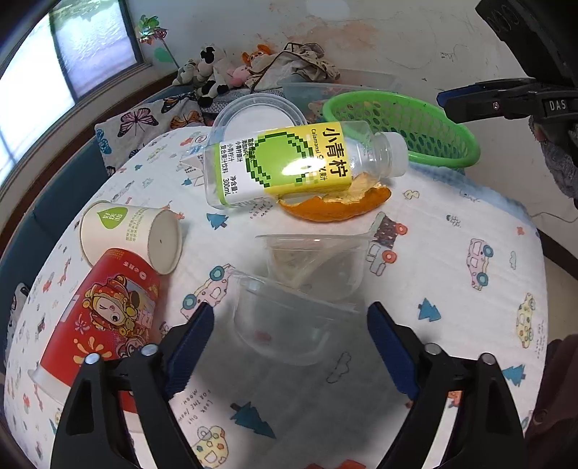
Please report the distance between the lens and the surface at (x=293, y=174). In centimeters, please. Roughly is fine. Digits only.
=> 15
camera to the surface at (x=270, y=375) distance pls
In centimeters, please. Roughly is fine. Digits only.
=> 12
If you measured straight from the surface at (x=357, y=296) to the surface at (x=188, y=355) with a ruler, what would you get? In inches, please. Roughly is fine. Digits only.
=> 4
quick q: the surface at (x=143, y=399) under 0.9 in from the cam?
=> Nope
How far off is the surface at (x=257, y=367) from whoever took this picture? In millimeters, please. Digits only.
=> 121
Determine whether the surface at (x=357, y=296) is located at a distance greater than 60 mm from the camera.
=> Yep
